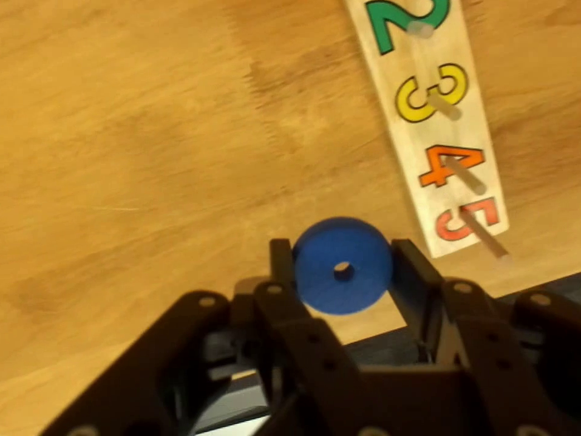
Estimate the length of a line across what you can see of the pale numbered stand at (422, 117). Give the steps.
Actual size ≈ 5.4 cm
Opposite edges: (388, 129), (481, 98)
Size in pixels = √((481 − 388)² + (129 − 98)²) = 98 px
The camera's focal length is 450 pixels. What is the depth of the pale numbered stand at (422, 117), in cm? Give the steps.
Depth = focal length × actual size ÷ size in pixels = 450 × 5.4 ÷ 98 = 24.8 cm
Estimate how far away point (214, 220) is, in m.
0.29
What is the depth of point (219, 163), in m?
0.27
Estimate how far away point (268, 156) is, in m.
0.27
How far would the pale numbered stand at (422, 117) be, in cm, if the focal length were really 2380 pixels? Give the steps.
Depth = focal length × actual size ÷ size in pixels = 2380 × 5.4 ÷ 98 = 131.1 cm
